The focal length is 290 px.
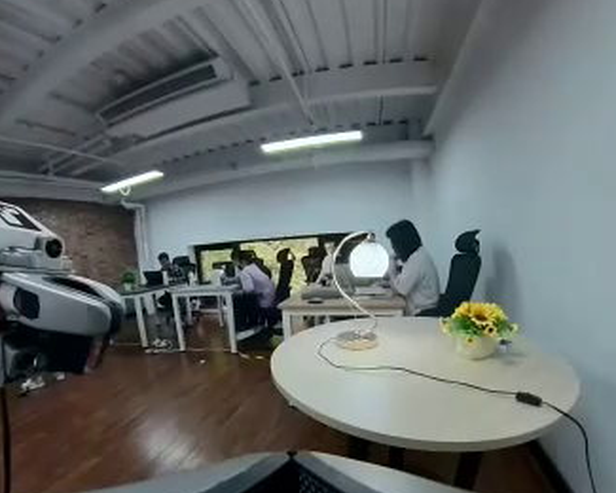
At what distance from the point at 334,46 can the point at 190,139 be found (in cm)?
245.0

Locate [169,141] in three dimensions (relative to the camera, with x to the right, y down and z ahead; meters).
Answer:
(-1.965, -1.586, 3.904)

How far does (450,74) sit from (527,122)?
1.252 m

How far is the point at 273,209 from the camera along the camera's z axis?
16.463ft

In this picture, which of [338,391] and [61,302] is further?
[338,391]

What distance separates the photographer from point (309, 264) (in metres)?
4.766

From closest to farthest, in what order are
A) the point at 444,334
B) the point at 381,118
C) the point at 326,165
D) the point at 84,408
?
1. the point at 444,334
2. the point at 84,408
3. the point at 381,118
4. the point at 326,165

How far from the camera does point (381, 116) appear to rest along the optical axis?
4.080m

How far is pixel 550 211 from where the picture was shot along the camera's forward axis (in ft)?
4.034

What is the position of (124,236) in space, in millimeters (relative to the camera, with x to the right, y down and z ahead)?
(-3811, -351, 5385)

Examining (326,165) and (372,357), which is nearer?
(372,357)

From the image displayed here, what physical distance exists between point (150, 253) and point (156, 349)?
2.952 metres

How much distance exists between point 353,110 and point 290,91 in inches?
44.67

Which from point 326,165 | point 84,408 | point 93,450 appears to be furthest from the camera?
point 326,165

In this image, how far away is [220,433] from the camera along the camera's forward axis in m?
1.464

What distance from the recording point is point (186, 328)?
13.523 feet

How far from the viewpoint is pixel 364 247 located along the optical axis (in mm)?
951

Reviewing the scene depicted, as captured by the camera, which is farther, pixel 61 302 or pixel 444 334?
pixel 444 334

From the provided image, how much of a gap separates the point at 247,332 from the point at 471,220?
8.757 feet

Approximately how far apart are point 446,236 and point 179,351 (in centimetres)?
358.7

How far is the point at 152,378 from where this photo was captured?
231.7cm

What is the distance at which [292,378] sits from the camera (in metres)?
0.715

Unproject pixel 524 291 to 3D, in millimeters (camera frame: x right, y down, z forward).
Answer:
(1321, 215, 1498)
